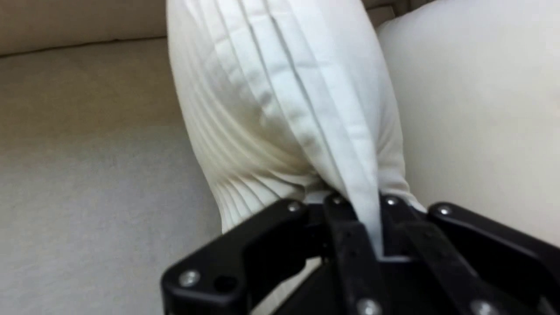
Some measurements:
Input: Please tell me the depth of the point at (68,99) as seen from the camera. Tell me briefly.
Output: Depth: 42.4 centimetres.
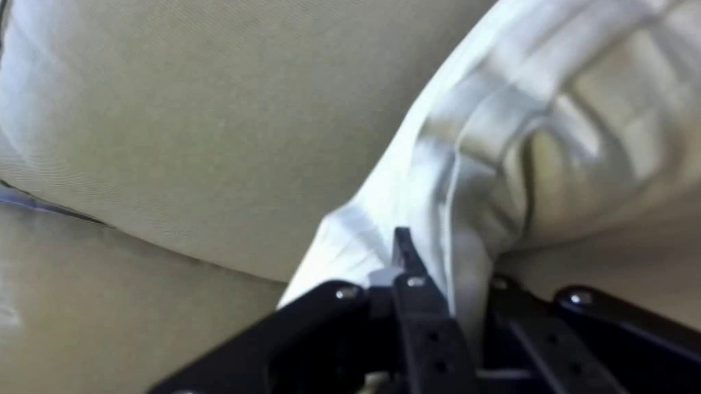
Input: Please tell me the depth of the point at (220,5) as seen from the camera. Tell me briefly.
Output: Depth: 35.0 centimetres.
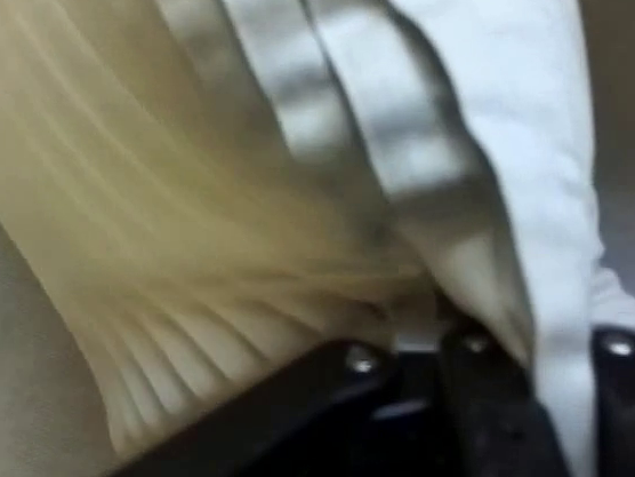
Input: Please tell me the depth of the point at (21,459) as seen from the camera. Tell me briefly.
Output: Depth: 35.4 centimetres.
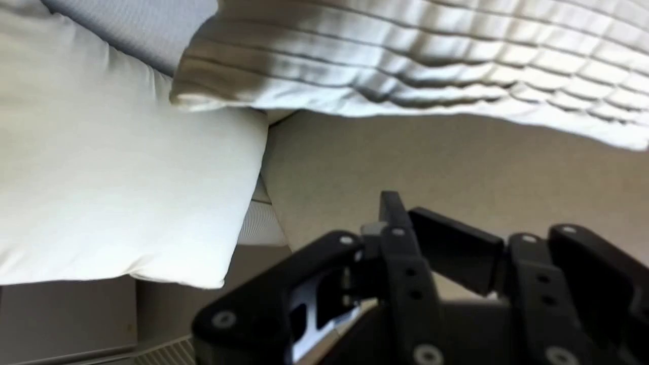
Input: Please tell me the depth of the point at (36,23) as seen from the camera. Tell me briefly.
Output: Depth: 32.1 centimetres.
